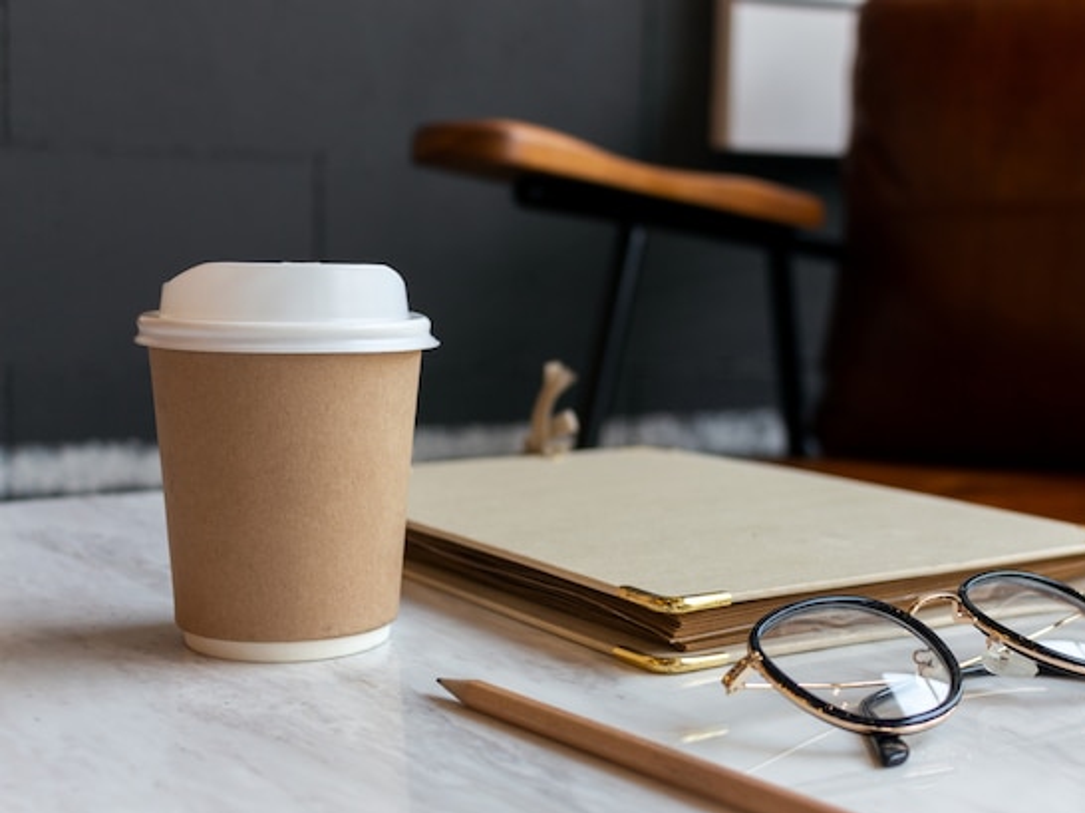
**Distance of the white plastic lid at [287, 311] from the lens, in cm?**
The camera is 63.4 centimetres from the white plastic lid at [287, 311].

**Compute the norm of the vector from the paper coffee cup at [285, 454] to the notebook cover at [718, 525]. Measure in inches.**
My estimate is 7.5 inches.

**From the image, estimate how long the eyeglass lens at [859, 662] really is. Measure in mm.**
Around 55 millimetres long.

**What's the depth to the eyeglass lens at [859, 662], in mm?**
Depth: 666 millimetres.

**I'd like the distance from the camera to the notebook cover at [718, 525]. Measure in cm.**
78.6 centimetres from the camera.

